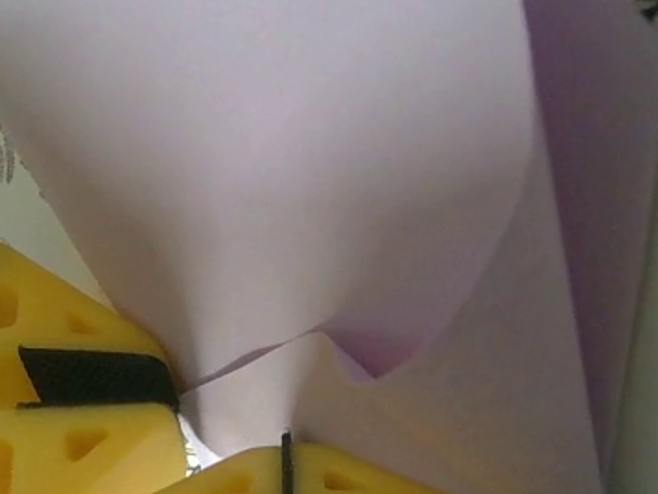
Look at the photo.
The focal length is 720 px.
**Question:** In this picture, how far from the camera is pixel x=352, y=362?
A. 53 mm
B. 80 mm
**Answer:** B. 80 mm

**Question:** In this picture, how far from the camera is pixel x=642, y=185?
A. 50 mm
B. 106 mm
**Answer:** A. 50 mm

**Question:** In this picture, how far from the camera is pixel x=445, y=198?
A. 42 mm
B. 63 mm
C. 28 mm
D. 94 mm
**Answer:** B. 63 mm

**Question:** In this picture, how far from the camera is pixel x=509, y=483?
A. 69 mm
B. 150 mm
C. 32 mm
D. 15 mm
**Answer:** A. 69 mm

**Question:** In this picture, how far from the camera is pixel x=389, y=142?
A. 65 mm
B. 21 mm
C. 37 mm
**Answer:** A. 65 mm

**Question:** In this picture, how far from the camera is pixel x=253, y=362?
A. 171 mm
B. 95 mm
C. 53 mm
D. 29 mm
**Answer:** B. 95 mm

